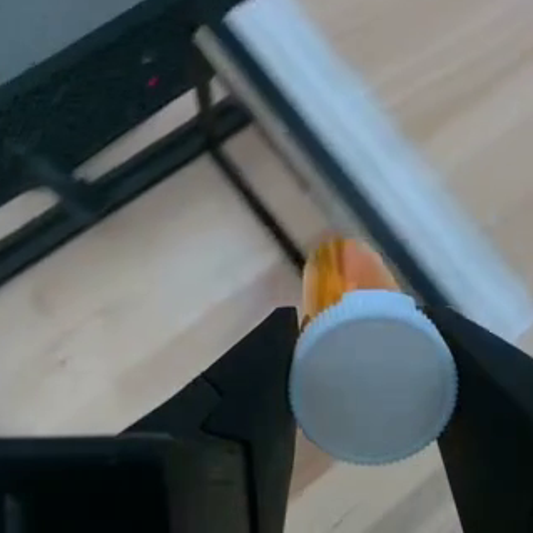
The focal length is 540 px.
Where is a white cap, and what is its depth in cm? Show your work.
Position in the image: (375, 376)
Opposite edges: (319, 314), (421, 446)
Size in pixels = √((421 − 319)² + (446 − 314)²) = 167 px
True size ≈ 2.6 cm
Distance from the camera = focal length × true size / size in pixels = 540 × 2.6 / 167 = 8.4 cm
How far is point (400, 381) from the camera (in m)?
0.083
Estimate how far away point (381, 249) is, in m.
0.235
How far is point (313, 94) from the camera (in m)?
0.248
